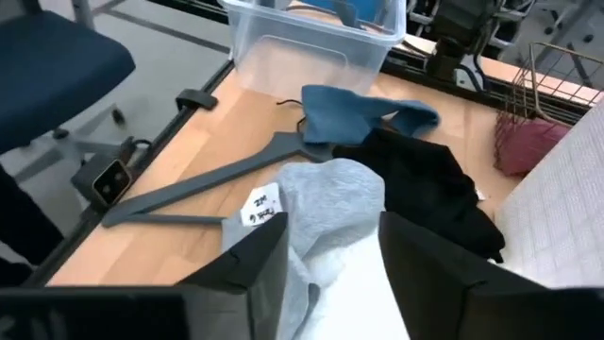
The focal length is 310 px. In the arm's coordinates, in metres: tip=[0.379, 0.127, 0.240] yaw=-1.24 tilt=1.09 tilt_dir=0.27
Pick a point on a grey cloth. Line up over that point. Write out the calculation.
Grey cloth: pixel (330, 190)
Spot straight below the gripper: below the image
Offset right in the image ≈ 0.027 m
Offset up in the image ≈ 0.108 m
Image right, in the arm's axes = (cos(yaw), sin(yaw)) = (cos(-1.24), sin(-1.24)) = (0.325, -0.946)
Image up, in the arm's axes = (-sin(yaw), cos(yaw)) = (0.946, 0.325)
Move = offset right × image right + offset up × image up = 0.027 × (0.325, -0.946) + 0.108 × (0.946, 0.325) = (0.111, 0.010) m
Target = tip + move = (0.379, 0.127) + (0.111, 0.010) = (0.490, 0.137) m
Distance to move = √(0.111² + 0.010²) = 0.111 m
Lined up to begin with (within 0.02 m)? 0.111 ≥ 0.02, so no
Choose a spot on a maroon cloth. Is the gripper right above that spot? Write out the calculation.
Maroon cloth: pixel (531, 137)
Spot straight below the gripper: below the image
Offset right in the image ≈ 0.328 m
Offset up in the image ≈ 0.257 m
Image right, in the arm's axes = (cos(yaw), sin(yaw)) = (cos(-1.24), sin(-1.24)) = (0.325, -0.946)
Image up, in the arm's axes = (-sin(yaw), cos(yaw)) = (0.946, 0.325)
Move = offset right × image right + offset up × image up = 0.328 × (0.325, -0.946) + 0.257 × (0.946, 0.325) = (0.350, -0.227) m
Target = tip + move = (0.379, 0.127) + (0.350, -0.227) = (0.729, -0.100) m
Distance to move = √(0.350² + (-0.227)²) = 0.417 m
Lined up (within 0.02 m)? 0.417 ≥ 0.02, so no
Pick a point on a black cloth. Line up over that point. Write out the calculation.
Black cloth: pixel (430, 192)
Spot straight below the gripper: below the image
Offset right in the image ≈ 0.160 m
Offset up in the image ≈ 0.161 m
Image right, in the arm's axes = (cos(yaw), sin(yaw)) = (cos(-1.24), sin(-1.24)) = (0.325, -0.946)
Image up, in the arm's axes = (-sin(yaw), cos(yaw)) = (0.946, 0.325)
Move = offset right × image right + offset up × image up = 0.160 × (0.325, -0.946) + 0.161 × (0.946, 0.325) = (0.204, -0.099) m
Target = tip + move = (0.379, 0.127) + (0.204, -0.099) = (0.583, 0.028) m
Distance to move = √(0.204² + (-0.099)²) = 0.227 m
Lined up to begin with (within 0.02 m)? 0.227 ≥ 0.02, so no
